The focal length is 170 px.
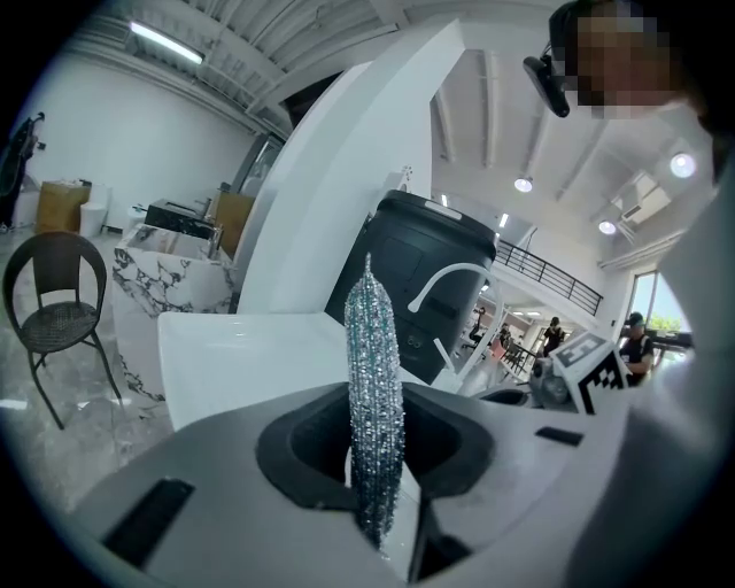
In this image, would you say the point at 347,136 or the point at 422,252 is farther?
the point at 422,252

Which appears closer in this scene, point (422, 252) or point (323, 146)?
point (323, 146)

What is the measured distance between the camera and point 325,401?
74mm

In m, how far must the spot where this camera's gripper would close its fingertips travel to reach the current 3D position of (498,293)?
0.333

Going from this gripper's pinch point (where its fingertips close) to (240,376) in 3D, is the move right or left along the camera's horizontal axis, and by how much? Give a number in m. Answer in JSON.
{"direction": "left", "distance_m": 0.239}

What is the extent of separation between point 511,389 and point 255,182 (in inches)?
95.66

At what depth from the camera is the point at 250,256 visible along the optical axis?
1167 mm

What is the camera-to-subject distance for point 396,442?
2.78 inches

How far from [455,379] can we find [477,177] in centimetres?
608.8

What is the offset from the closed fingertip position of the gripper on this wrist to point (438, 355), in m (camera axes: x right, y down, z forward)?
(0.242, 0.172, 0.477)

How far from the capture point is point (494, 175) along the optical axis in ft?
12.298

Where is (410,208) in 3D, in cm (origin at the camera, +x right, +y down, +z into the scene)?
(14.4, -30.4, 56.4)

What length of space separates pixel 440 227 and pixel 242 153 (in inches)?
155.63

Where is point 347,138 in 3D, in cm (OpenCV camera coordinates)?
(-6.1, -42.6, 37.2)

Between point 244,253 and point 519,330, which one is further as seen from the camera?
point 519,330

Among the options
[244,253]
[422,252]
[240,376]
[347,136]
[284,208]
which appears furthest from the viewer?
[244,253]

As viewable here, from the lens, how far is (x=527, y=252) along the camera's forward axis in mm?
3790

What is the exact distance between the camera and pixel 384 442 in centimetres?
7.1

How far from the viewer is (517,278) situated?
3909mm

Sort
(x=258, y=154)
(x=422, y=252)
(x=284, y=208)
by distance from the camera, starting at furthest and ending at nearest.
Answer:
(x=258, y=154) → (x=422, y=252) → (x=284, y=208)

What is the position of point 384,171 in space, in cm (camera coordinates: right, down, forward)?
(5.2, -44.4, 54.4)

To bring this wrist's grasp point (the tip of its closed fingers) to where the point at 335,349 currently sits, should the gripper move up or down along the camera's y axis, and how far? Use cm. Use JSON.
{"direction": "down", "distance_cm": 11.0}

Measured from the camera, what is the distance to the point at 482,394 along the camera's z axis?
18.5 centimetres

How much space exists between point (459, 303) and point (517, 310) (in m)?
6.054

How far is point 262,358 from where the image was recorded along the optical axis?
33.1 cm

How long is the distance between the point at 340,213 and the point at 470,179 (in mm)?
5860

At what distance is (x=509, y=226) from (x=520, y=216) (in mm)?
478
